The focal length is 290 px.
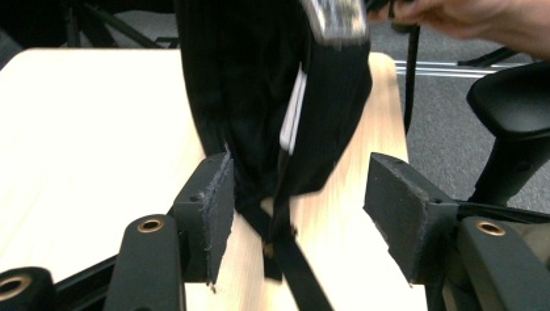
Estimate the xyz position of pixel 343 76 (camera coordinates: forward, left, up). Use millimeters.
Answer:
(103, -25, 28)

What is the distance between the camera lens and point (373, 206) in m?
0.097

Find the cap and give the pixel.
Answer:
(260,97)

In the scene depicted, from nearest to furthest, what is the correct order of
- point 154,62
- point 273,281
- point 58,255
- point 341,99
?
point 341,99, point 273,281, point 58,255, point 154,62

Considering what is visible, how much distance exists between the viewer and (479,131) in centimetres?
107.3

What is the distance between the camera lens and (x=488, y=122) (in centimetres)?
31.7

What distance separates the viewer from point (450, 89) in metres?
1.191

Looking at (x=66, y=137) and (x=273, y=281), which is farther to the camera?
(x=66, y=137)

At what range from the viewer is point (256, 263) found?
25.9 centimetres

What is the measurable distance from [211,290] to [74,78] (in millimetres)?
382

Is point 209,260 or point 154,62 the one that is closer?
point 209,260

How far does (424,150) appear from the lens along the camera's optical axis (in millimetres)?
1052

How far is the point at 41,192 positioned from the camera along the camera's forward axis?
0.320 meters

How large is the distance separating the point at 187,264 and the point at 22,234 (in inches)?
13.03

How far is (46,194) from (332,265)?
320 millimetres

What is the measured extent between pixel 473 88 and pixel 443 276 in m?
0.346

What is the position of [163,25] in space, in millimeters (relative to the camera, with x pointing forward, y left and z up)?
(1487, 584, 681)

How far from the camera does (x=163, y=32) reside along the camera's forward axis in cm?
145.8
